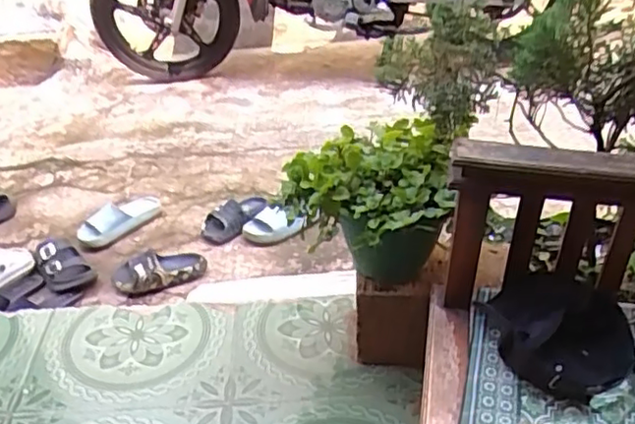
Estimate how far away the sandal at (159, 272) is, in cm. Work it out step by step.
Endpoints: (112, 283), (202, 255)
Real size ≈ 24.6 cm
Size in the image = √((202 - 112)² + (283 - 255)²) = 94 px
Focal length ≈ 640 px
Depth = focal length · real size / size in the image = 640 · 24.6 / 94 = 167.5 cm
